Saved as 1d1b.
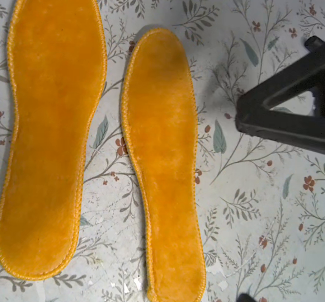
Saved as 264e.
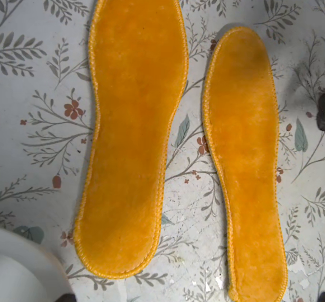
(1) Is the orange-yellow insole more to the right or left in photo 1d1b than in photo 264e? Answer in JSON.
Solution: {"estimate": "left"}
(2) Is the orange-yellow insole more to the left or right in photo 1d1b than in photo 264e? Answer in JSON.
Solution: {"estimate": "left"}
